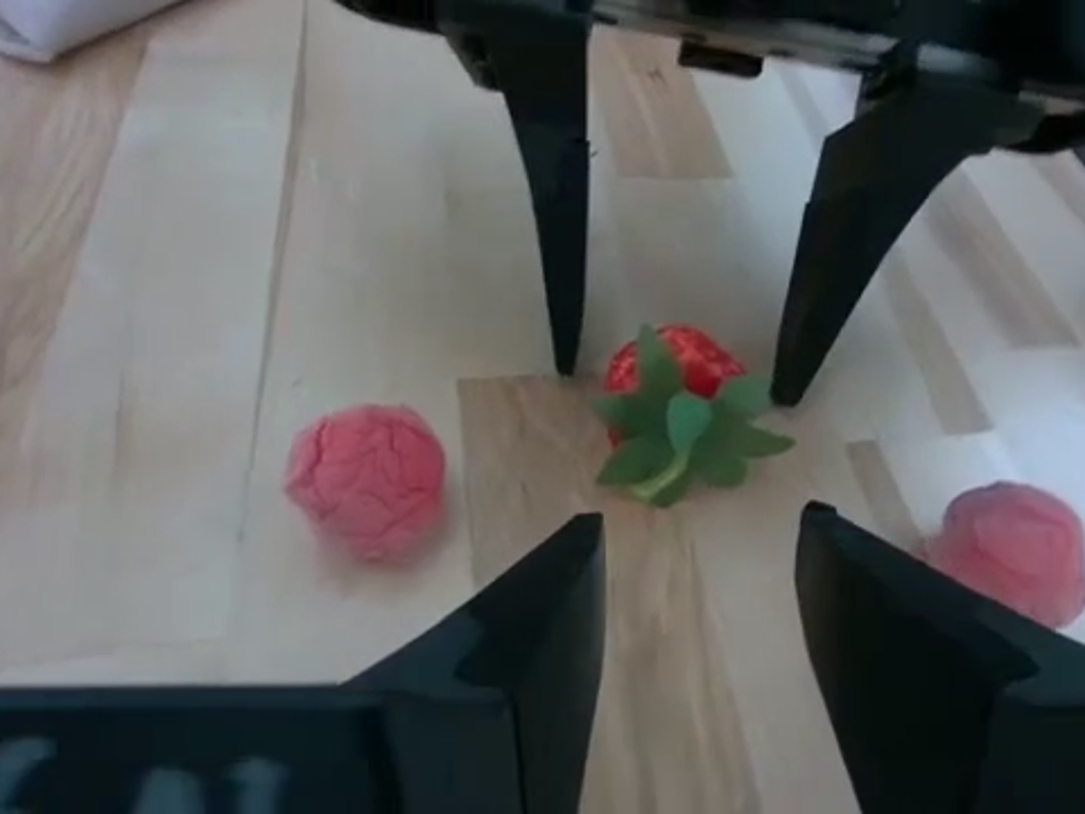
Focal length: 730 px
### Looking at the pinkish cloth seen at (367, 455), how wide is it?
2.7 centimetres

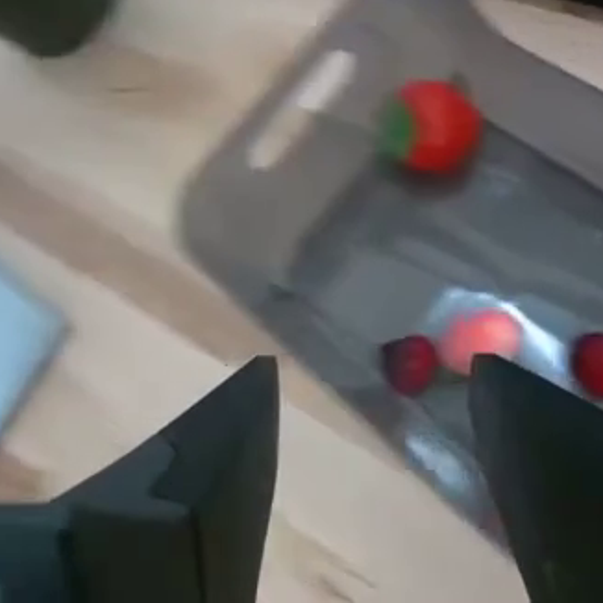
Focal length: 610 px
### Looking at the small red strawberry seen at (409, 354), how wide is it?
2.3 centimetres

